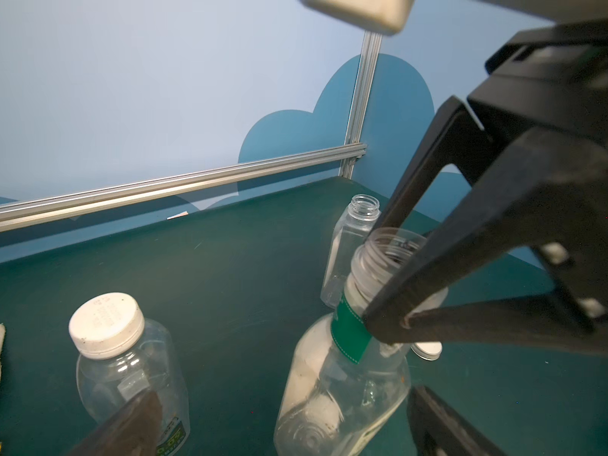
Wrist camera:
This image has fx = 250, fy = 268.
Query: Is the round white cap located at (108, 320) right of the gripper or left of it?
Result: left
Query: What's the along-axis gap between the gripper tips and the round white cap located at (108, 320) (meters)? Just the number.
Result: 0.055
